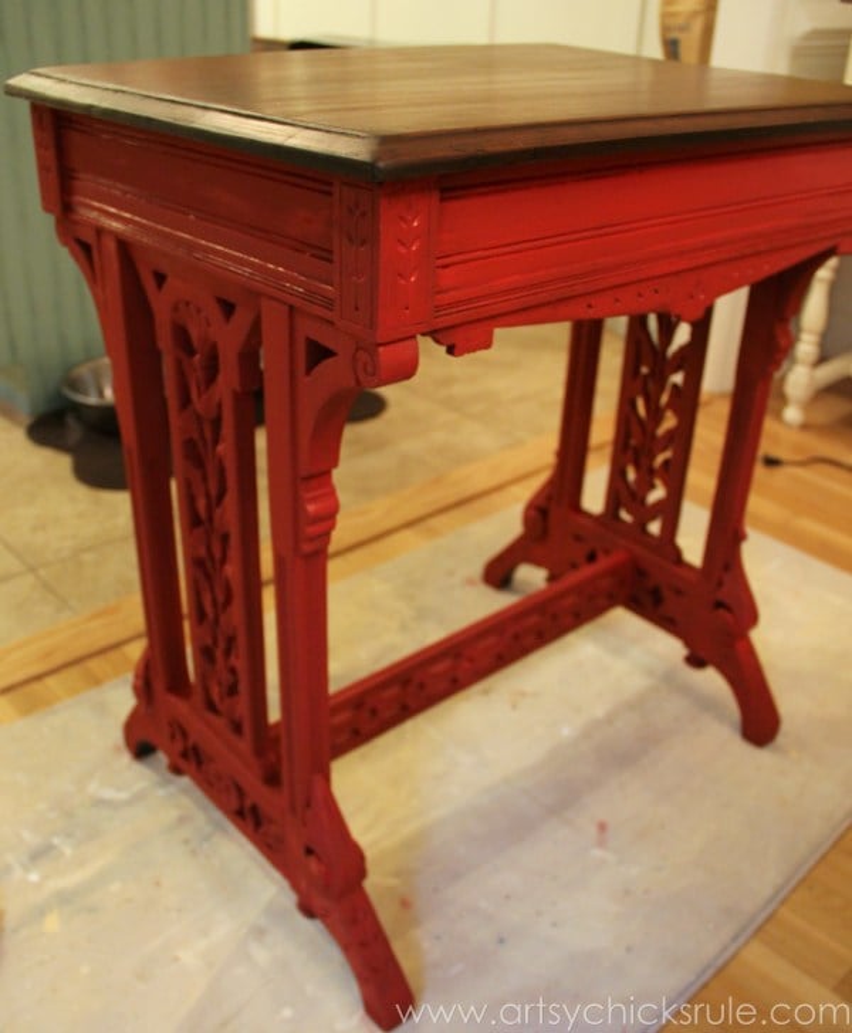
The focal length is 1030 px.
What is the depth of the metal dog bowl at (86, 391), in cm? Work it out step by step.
Opposite edges: (102, 356), (112, 436)
Actual size ≈ 18.8 cm
Apparent size = √((112 − 102)² + (436 − 356)²) = 81 px
Depth = focal length × actual size ÷ apparent size = 1030 × 18.8 ÷ 81 = 239.1 cm
